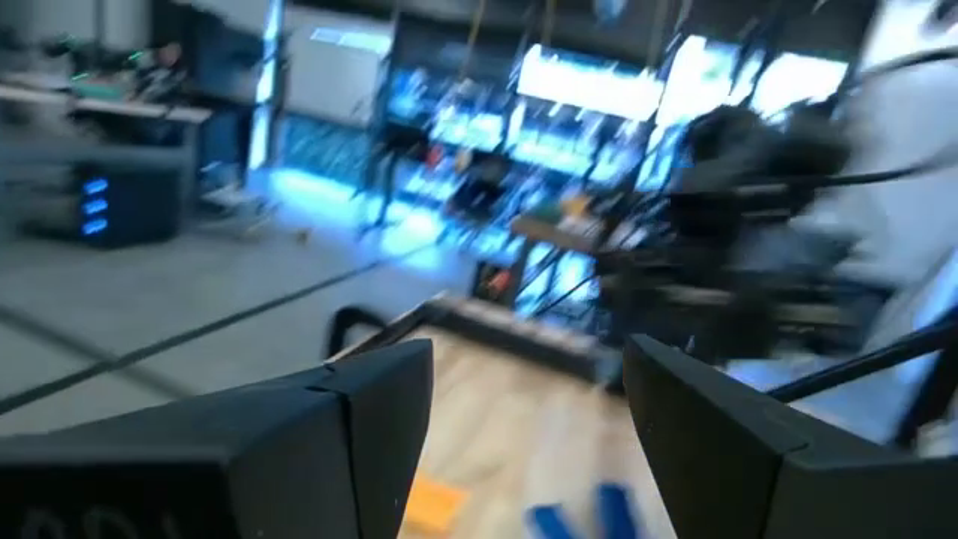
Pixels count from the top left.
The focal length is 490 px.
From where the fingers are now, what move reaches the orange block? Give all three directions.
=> Left by 0.054 m, down by 0.296 m, forward by 0.254 m.
